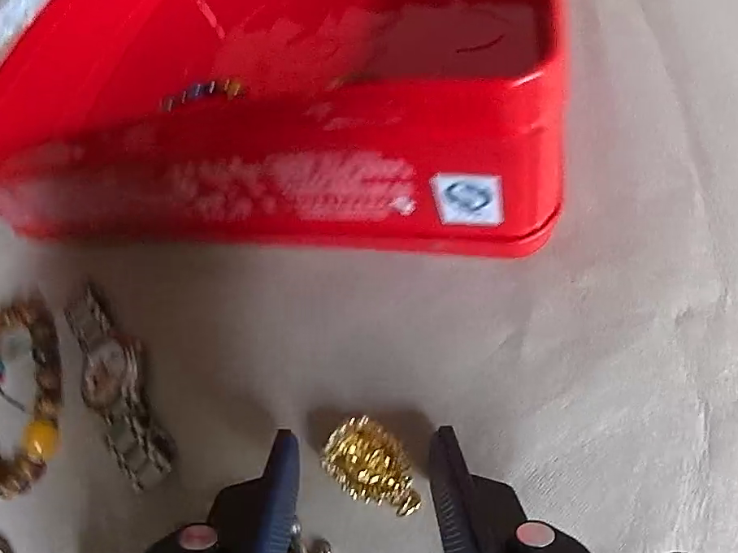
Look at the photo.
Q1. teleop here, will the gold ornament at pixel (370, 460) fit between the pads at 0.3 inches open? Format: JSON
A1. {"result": false}

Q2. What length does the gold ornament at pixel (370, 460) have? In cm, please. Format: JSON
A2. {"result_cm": 3.1}

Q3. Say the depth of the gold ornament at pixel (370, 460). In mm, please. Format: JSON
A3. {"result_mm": 123}

